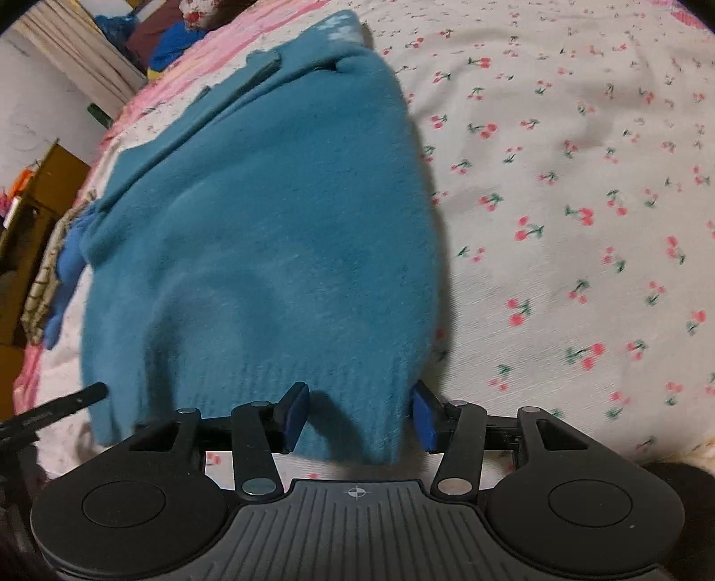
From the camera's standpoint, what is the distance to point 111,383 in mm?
264

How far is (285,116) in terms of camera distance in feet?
0.800

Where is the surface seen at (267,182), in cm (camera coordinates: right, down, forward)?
(-6.7, -9.3, 22.8)

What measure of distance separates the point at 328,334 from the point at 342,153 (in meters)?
0.120

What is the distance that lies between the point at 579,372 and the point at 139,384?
0.288m

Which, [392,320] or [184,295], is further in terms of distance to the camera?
[184,295]

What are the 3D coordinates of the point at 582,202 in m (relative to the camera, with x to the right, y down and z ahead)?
(0.123, -0.058, 0.146)

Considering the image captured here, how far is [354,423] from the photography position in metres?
0.148

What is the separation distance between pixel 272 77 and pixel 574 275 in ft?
1.109

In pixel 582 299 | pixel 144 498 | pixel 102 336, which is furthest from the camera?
pixel 102 336

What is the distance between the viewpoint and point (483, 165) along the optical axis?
0.578 ft

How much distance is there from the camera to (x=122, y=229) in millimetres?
315

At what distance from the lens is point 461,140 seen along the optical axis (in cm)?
18.7

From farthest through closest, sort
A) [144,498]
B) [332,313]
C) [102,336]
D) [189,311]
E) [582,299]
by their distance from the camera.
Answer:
[102,336] → [189,311] → [332,313] → [582,299] → [144,498]

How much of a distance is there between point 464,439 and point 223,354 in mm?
169

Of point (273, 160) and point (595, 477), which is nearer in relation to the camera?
point (595, 477)

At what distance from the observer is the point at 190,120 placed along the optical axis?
0.343 m

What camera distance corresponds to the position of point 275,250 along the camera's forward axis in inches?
8.15

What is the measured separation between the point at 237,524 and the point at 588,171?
0.717ft

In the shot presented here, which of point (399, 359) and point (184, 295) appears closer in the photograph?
point (399, 359)

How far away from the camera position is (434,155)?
0.194m

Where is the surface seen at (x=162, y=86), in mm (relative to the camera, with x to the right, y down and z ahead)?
(-610, -693, 737)

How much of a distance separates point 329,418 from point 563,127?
0.220m
